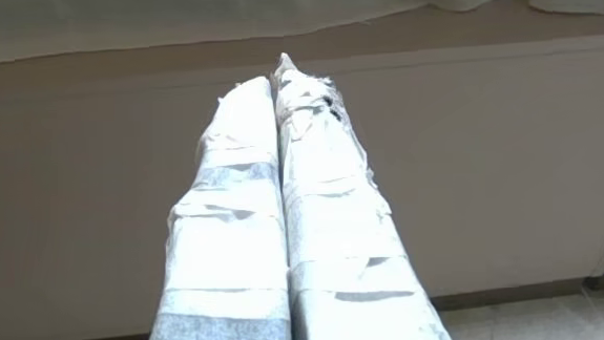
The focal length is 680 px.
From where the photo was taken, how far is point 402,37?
1.861ft

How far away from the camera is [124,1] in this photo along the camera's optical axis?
537mm

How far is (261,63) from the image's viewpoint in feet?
1.748

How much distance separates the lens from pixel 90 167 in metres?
0.562

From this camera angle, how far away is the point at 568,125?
65.6cm

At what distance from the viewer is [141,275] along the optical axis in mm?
676

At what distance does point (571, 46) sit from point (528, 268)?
30.5cm

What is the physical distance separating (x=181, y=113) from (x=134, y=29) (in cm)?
7.9

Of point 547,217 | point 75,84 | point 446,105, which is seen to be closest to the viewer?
point 75,84

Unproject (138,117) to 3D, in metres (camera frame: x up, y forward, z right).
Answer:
(0.043, 0.538, -0.134)

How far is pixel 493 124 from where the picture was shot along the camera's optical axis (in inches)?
24.96

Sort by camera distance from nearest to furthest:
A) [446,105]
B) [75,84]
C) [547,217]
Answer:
1. [75,84]
2. [446,105]
3. [547,217]

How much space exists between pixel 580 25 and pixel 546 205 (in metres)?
0.209

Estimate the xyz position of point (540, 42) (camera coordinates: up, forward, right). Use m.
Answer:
(0.106, 0.581, 0.195)

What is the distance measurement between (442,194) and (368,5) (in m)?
0.213

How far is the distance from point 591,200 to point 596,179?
0.100ft

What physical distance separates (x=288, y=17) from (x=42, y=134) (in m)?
0.224

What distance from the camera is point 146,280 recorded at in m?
0.684

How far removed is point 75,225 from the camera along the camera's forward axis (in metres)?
0.606

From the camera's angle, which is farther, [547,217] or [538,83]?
[547,217]

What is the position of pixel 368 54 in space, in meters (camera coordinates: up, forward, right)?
(0.094, 0.551, 0.051)

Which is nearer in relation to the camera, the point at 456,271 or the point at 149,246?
the point at 149,246
